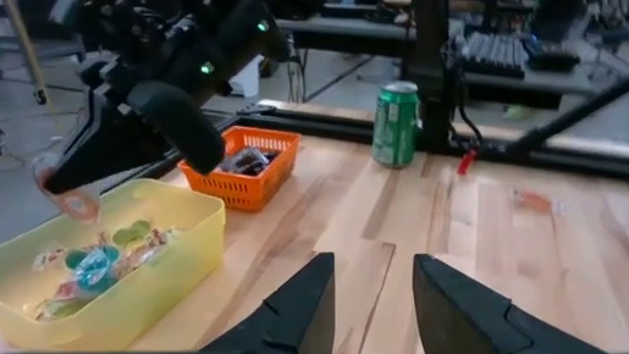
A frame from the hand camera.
Longest visible extent of the green can? Measure in centimeters.
About 12.6 cm, I think.
Which of the yellow tub or the green can is the shorter distance from the camera?
The yellow tub sits closer.
How wide do my fingers need to spread to hold the green can? Measure in centimeters.
It measures about 6.3 cm.
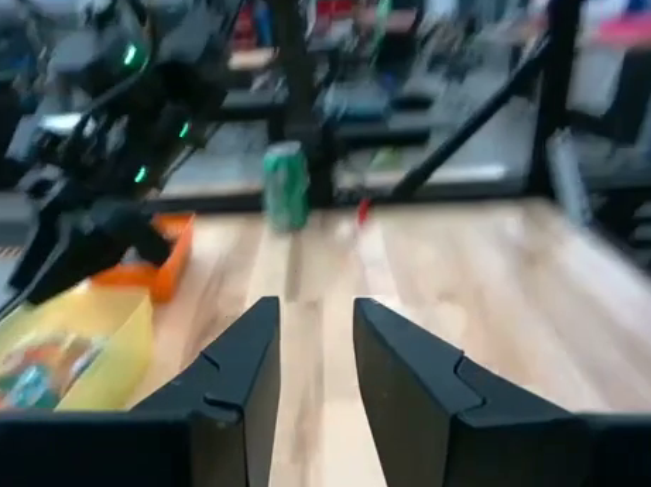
Which of the green can or the yellow tub @ (98, 311) is the shorter distance from the camera?
The yellow tub sits closer.
